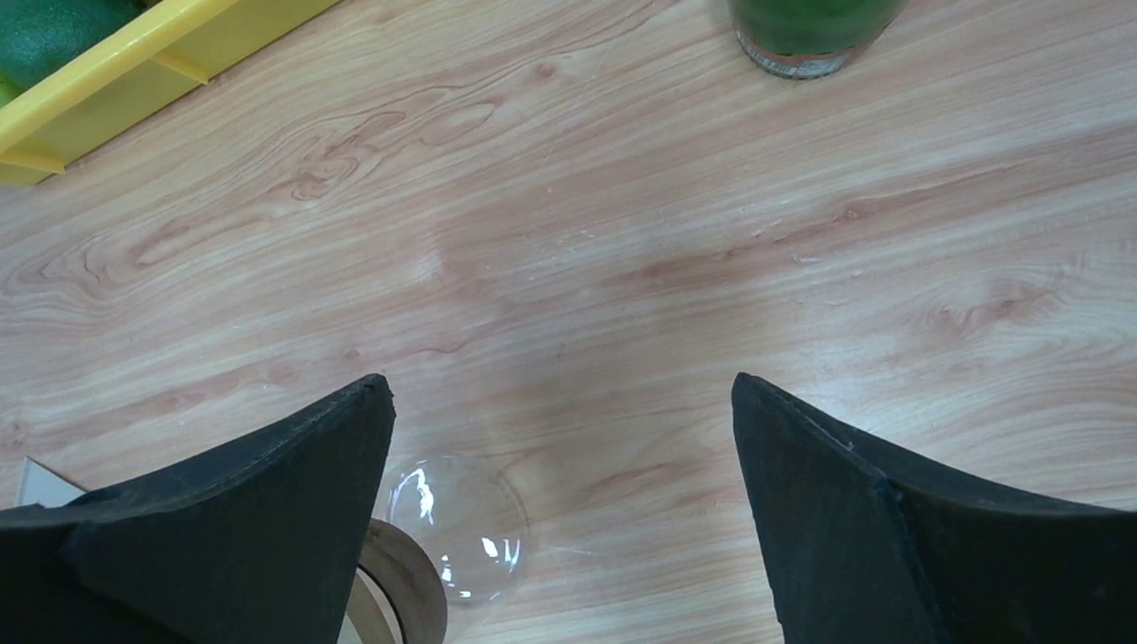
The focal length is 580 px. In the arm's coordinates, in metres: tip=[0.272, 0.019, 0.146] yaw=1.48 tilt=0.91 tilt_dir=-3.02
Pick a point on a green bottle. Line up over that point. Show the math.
Green bottle: pixel (803, 36)
Where the gripper would land: (626, 357)
Offset right in the image: about 0.075 m
Offset up in the image: about 0.117 m
Image right, in the arm's axes = (cos(yaw), sin(yaw)) = (cos(1.48), sin(1.48)) = (0.091, 0.996)
Image up, in the arm's axes = (-sin(yaw), cos(yaw)) = (-0.996, 0.091)
Move = offset right * image right + offset up * image up = 0.075 * (0.091, 0.996) + 0.117 * (-0.996, 0.091) = (-0.110, 0.085) m
Goal = tip + move = (0.272, 0.019) + (-0.110, 0.085) = (0.162, 0.104) m
Distance to move = sqrt((-0.110)^2 + 0.085^2) = 0.139 m
Lined up to begin with (within 0.02 m)? 0.139 >= 0.02, so no
